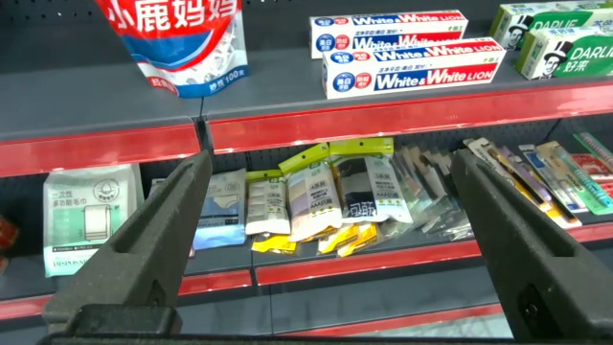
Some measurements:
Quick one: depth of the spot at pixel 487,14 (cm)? Estimated at 51.2 cm.
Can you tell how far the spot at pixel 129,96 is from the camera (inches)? About 15.3 in.
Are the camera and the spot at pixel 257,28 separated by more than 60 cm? no
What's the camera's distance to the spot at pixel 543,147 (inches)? The spot at pixel 543,147 sits about 33.9 in away.
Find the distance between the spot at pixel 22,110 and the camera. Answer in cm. Maybe 37.5 cm.
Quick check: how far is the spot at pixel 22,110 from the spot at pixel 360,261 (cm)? Just about 60.0 cm.
